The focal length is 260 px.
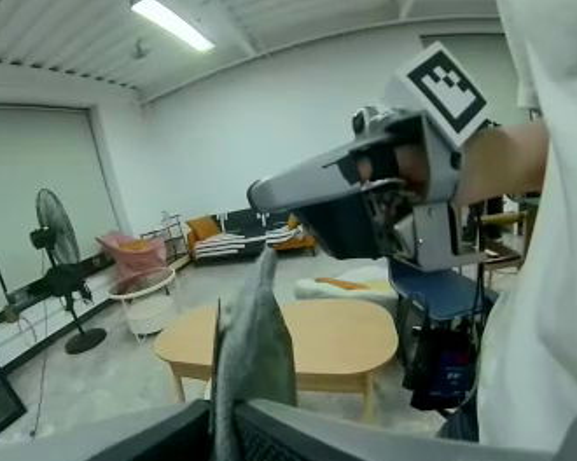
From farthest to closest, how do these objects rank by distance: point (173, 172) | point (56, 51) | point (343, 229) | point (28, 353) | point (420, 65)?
point (173, 172) > point (56, 51) > point (28, 353) > point (343, 229) > point (420, 65)

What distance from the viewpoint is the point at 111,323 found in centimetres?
215.8

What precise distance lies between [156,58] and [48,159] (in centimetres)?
190.6

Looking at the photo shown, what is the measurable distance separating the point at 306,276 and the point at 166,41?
10.366 ft

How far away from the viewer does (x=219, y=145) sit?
148.38 inches

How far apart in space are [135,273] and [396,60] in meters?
4.24

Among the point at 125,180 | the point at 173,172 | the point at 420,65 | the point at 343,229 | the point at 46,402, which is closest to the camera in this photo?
the point at 420,65

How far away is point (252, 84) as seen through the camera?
11.634ft

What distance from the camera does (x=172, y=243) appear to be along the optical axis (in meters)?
3.96

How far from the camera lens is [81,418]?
956mm

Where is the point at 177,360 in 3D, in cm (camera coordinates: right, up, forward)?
(-41.0, -50.0, 86.7)

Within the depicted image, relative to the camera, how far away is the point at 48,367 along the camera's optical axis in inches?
55.22

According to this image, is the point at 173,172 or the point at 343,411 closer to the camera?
the point at 343,411

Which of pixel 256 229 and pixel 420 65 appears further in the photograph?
pixel 256 229

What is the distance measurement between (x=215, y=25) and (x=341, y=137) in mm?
2045

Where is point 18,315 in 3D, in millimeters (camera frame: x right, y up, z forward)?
(-2503, -741, 1568)

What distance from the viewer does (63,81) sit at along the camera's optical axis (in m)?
2.30

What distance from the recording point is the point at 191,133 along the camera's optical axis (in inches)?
148.61

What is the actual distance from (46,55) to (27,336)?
116.59 inches

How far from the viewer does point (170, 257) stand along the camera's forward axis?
12.749ft

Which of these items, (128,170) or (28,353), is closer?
(28,353)

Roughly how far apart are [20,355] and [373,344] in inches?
110.86

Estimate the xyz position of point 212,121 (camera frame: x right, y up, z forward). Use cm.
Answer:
(-104.9, 163.9, 370.7)
